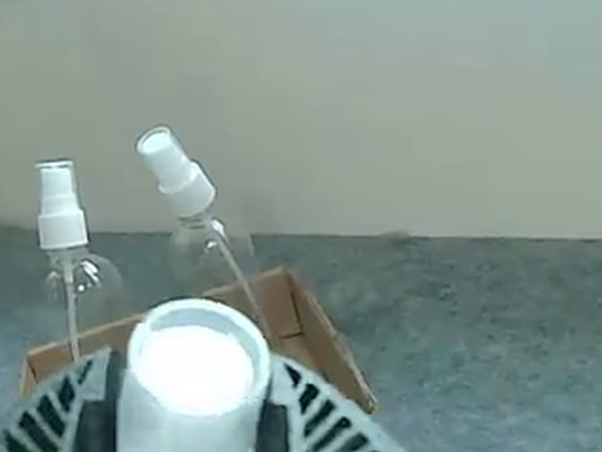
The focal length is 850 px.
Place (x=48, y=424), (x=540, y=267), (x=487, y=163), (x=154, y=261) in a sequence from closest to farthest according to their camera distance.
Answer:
1. (x=48, y=424)
2. (x=540, y=267)
3. (x=487, y=163)
4. (x=154, y=261)

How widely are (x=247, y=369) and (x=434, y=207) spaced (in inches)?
17.29

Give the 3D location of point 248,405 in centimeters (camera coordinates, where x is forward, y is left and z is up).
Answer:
(11.3, 0.7, -2.4)

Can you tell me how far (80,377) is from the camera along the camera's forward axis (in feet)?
0.370

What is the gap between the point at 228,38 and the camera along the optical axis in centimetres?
55.6

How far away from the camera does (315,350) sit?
435 millimetres

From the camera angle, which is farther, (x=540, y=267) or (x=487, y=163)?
(x=487, y=163)

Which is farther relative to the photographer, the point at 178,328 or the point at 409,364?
the point at 409,364

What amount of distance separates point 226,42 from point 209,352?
1.521ft

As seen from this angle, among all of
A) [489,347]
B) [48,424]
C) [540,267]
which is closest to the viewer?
[48,424]

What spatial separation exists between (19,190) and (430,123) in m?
0.399

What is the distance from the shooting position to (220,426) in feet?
0.366

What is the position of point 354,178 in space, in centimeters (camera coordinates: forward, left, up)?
(56.4, -3.5, 3.1)

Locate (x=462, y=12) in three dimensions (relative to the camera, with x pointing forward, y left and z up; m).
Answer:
(0.476, -0.087, 0.117)

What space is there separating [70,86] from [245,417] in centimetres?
57.6

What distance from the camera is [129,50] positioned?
601 millimetres

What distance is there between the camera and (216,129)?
1.968 feet

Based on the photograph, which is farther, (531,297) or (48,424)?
(531,297)

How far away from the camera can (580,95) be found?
471mm

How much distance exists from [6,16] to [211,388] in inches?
23.64

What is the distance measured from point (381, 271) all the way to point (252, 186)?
140mm

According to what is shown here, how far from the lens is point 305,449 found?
0.103m

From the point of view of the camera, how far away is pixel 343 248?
0.546 metres
